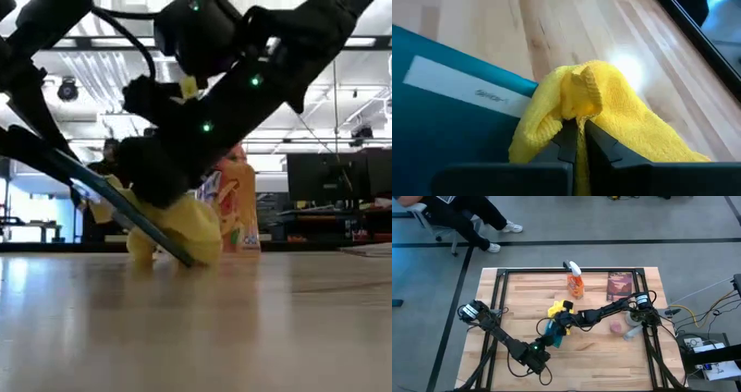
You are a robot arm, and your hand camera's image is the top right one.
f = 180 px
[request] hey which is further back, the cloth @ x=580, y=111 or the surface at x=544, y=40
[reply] the surface at x=544, y=40
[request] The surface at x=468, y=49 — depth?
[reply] around 17.8 cm
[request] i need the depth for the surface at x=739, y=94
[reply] around 29.6 cm
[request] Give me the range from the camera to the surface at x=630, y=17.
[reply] around 31.9 cm
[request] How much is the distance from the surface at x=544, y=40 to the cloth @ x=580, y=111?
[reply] around 14.6 cm
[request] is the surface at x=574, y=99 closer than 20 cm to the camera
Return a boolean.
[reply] true
